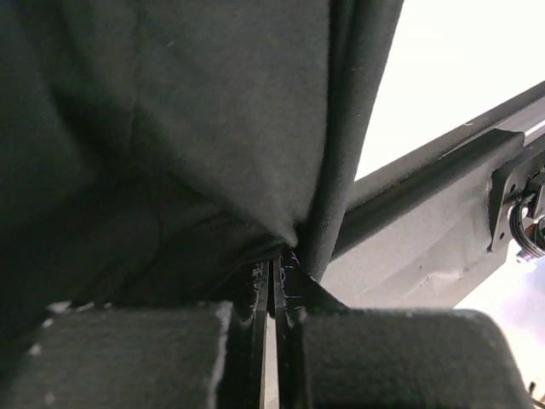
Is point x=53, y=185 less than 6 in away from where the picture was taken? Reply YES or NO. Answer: YES
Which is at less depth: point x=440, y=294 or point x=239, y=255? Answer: Point x=239, y=255
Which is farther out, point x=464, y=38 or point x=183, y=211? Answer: Point x=464, y=38
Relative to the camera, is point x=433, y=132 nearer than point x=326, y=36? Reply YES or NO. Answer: NO
